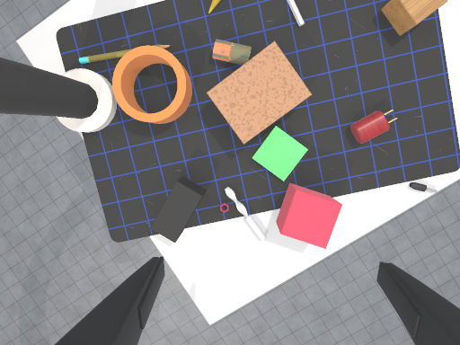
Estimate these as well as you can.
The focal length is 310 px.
> Which of the block at (307, 216) and the drill bit at (247, 216) is closer to the fingertips of the robot arm?
the block
> Homework: given the wrist camera view, must the robot's hand move up or down to point directly at the box at (259, 92)?
up
> lateral offset of the box at (178, 208) from the gripper fingers? Measure in centimetres.
9.8 cm left
